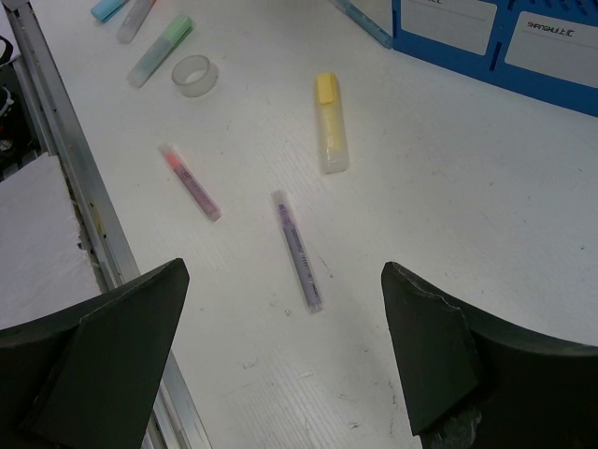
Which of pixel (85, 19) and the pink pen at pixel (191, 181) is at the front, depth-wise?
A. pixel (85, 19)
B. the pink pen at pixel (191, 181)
B.

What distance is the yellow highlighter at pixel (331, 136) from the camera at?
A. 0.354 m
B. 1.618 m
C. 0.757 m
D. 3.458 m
A.

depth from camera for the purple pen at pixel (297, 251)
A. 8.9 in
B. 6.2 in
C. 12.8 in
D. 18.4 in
C.

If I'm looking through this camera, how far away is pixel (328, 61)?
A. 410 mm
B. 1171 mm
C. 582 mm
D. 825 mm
A.

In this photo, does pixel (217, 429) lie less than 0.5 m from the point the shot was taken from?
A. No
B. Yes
B.

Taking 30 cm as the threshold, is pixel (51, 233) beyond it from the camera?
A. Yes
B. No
A.

